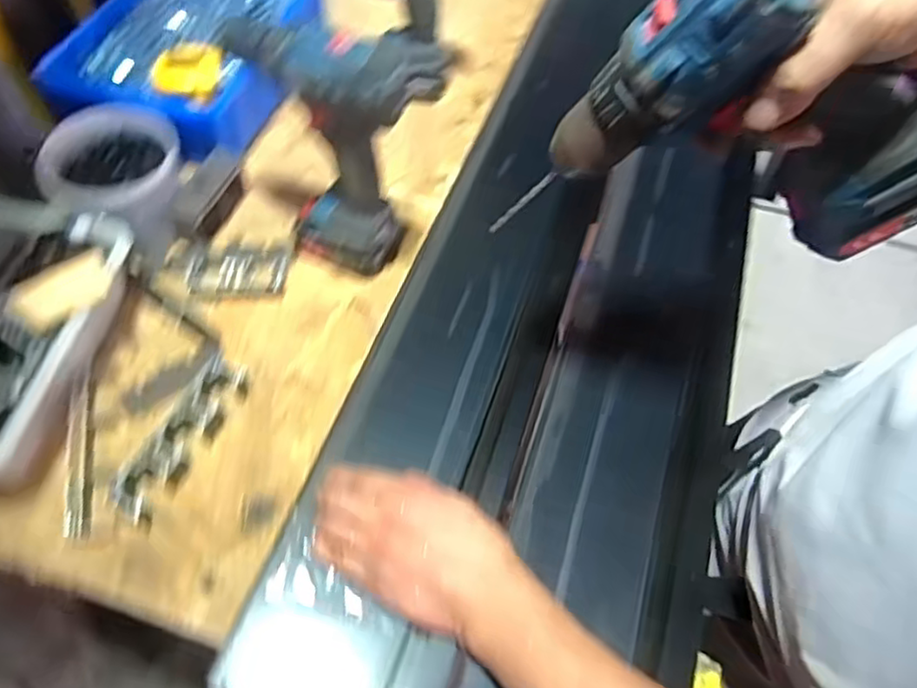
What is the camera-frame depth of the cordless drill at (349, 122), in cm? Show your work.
Edges: (334, 31), (334, 264)
True size across the view ≈ 19.8 cm
Size in the image = 264 − 31 = 233 px
Focal length ≈ 660 px
Distance = focal length × true size / size in the image = 660 × 19.8 / 233 = 56.1 cm
